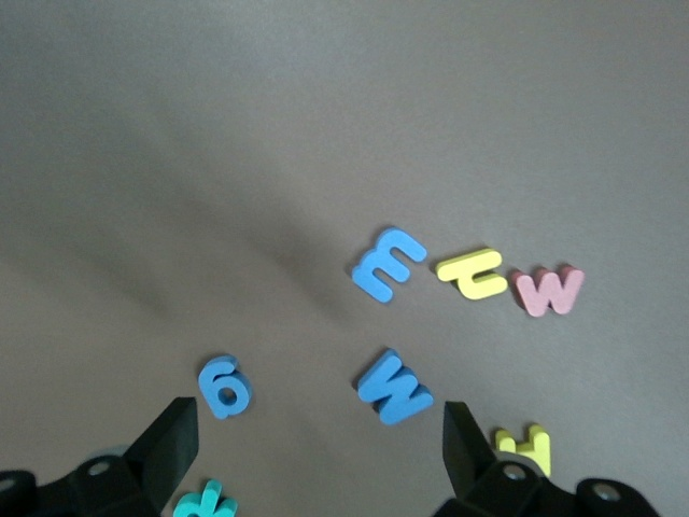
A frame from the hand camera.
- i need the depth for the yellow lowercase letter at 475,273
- 216 mm
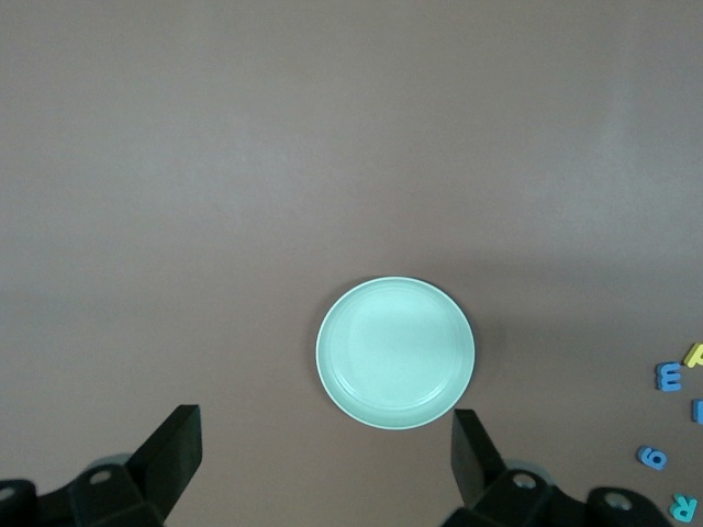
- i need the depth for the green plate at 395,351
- 557 mm
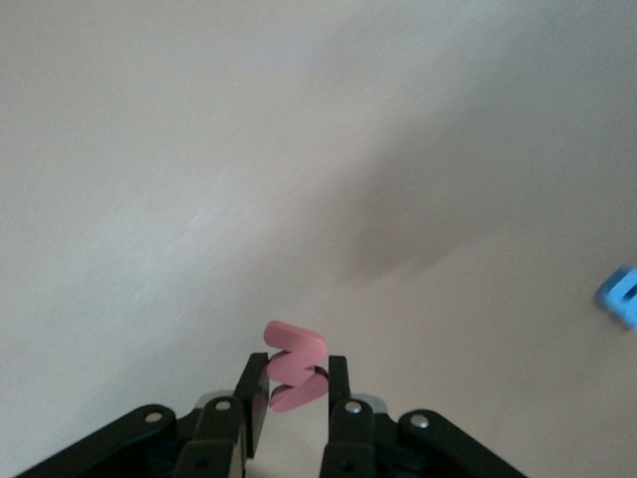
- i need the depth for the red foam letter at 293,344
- 148 mm
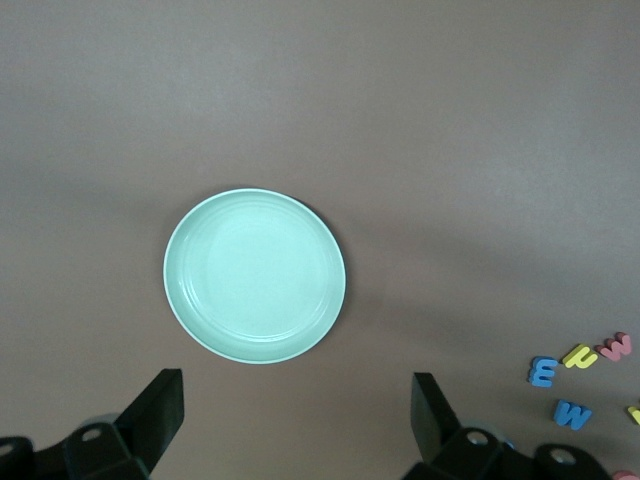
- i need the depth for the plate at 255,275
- 443 mm
